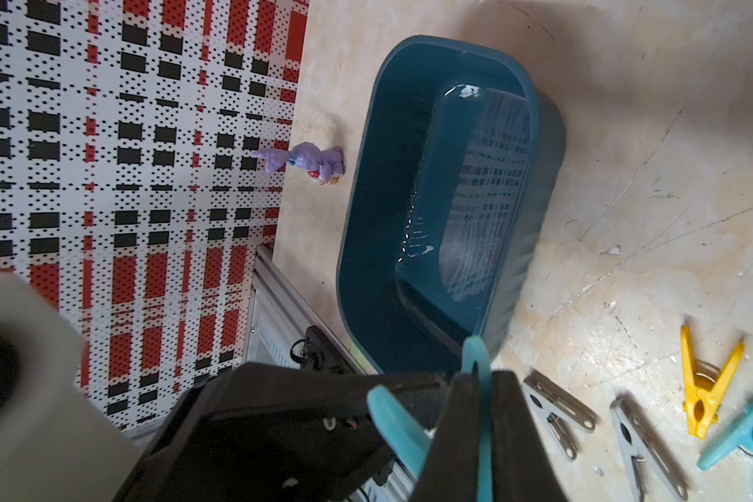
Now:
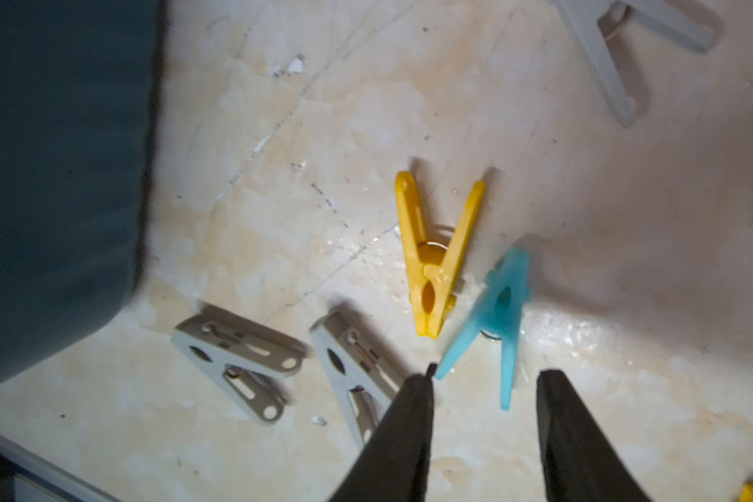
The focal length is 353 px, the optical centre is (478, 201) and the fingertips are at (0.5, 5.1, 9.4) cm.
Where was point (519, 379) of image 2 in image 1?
out of view
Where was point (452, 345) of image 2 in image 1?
[712, 448]
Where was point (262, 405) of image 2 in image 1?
[565, 446]
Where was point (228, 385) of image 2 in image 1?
[549, 426]
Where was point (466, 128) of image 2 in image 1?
[730, 306]
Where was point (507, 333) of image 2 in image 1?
out of view
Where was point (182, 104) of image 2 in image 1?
[543, 258]
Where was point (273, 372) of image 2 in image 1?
[579, 427]
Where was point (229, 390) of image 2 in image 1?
[549, 429]
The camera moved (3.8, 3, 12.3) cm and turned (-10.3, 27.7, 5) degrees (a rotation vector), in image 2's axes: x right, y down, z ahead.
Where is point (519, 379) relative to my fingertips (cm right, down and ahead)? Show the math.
In image 1: out of view, so can't triangulate
Depth by eye: about 13.7 cm
Right of the camera: about 1.6 cm
Down from the camera: about 6.5 cm
From the fingertips = (right, down, depth) - fingertips = (1.6, 6.5, 13.7) - (0.5, 5.1, 9.4) = (1.1, 1.4, 4.3) cm
Between the fingers? no
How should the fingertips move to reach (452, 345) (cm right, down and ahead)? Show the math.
In image 1: (712, 448)
Lens distortion: small
With the camera's turn undone = (712, 448) rotated by (10.3, -27.7, -5) degrees = (517, 323)
Parallax in x = 517 - 452 = 65 px
Pixels from centre = 517 - 478 = 39 px
Depth = (focal length * move right - pixels from centre * move ahead) / parallax = (353 * 3.8 - 39 * 12.3) / 65 = (1341.4 - 479.7) / 65 = 861.7 / 65 = 13.3 cm
Right of the camera: about -1.0 cm
Down from the camera: about 5.0 cm
From the fingertips = (right, down, depth) - fingertips = (-1.0, 5.0, 13.3) - (0.5, 5.1, 9.4) = (-1.5, -0.1, 3.9) cm
Between the fingers? no
